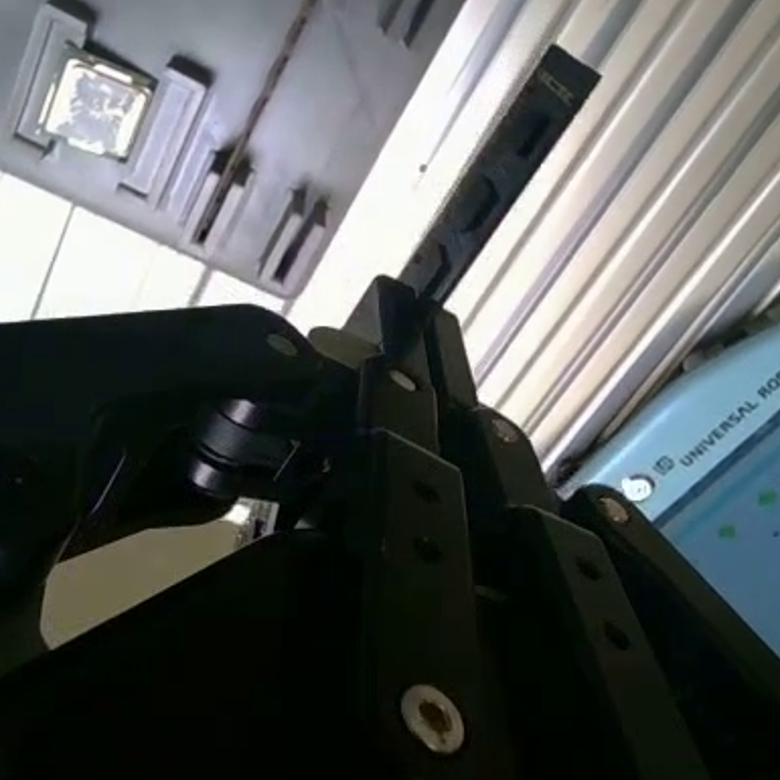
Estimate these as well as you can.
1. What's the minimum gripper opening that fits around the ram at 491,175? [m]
0.010 m
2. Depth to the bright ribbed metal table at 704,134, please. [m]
0.341 m
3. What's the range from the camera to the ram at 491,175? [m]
0.139 m
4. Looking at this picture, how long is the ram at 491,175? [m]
0.049 m
